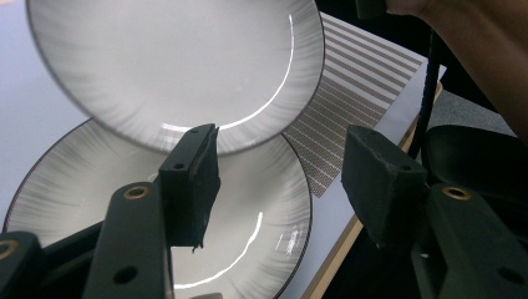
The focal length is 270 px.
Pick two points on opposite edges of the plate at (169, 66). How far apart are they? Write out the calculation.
Real span ~ 16.6 cm
Opposite edges: (55, 77), (319, 77)
Span in pixels = 319 - 55 = 264 px
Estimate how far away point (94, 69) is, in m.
0.168
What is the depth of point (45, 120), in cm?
24.6
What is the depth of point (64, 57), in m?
0.158
